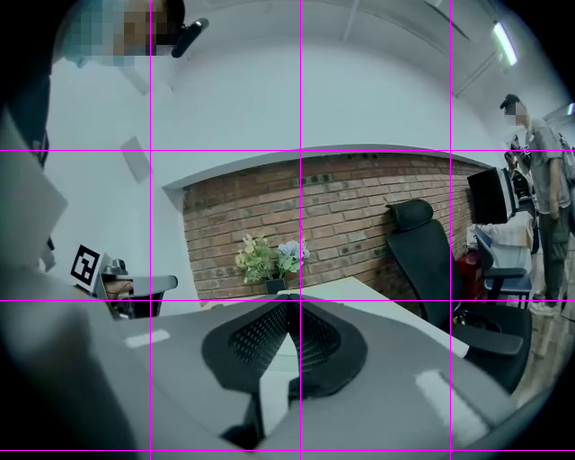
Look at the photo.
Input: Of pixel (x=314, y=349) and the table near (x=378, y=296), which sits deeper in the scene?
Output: The table near (x=378, y=296)
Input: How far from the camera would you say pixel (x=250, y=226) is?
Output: 0.693 meters
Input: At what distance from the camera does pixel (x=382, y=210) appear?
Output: 0.705 meters
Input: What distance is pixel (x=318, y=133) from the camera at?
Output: 0.577 meters
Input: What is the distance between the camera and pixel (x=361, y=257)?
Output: 0.681 meters
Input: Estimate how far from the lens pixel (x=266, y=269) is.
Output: 0.590 meters
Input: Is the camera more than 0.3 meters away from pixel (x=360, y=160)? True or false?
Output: True
